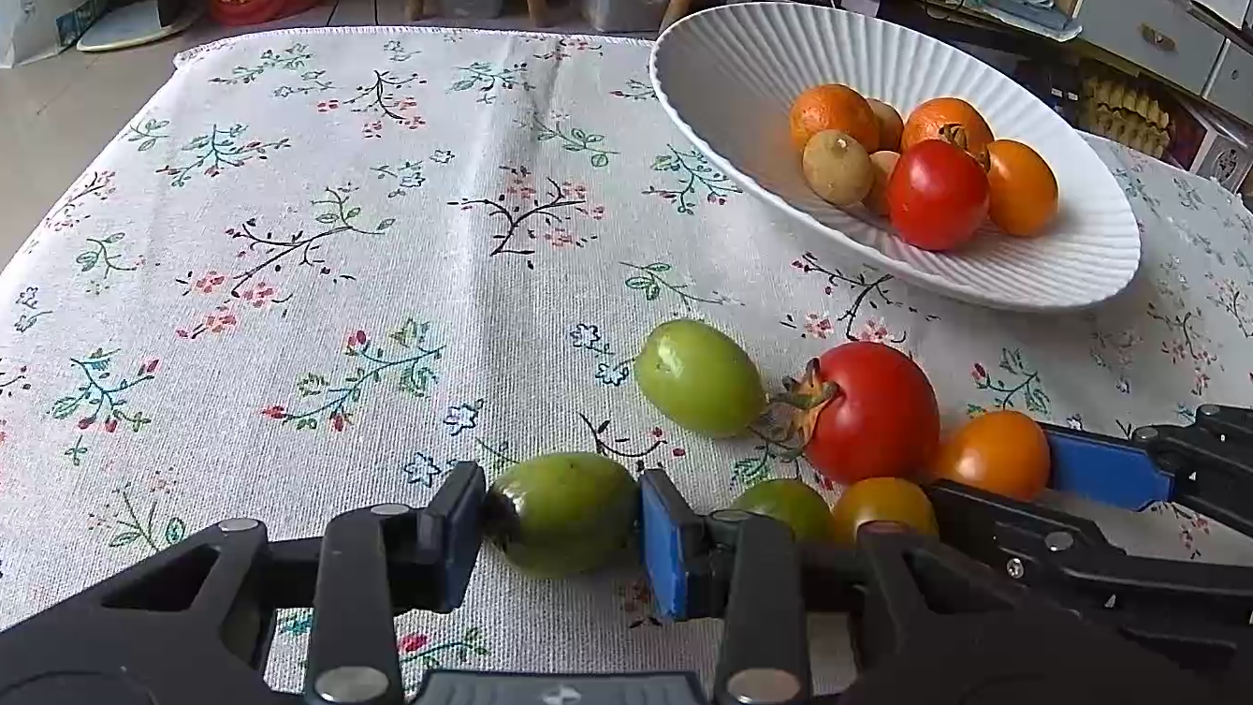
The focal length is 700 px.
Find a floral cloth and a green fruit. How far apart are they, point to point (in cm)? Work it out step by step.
Floral cloth: at (354, 261), depth ≈ 21.3 cm
Green fruit: at (692, 372), depth ≈ 16.7 cm
Offset in the image plane ≈ 10.1 cm
Depth offset = 21.3 - 16.7 = 4.6 cm
Distance = √(offset in the image plane² + depth offset²) = √(10.1² + 4.6²) = 11.1 cm
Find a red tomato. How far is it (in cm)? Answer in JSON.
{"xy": [936, 185], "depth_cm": 19.7}
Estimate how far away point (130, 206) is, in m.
0.23
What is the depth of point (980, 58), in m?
1.06
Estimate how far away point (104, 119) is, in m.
0.87
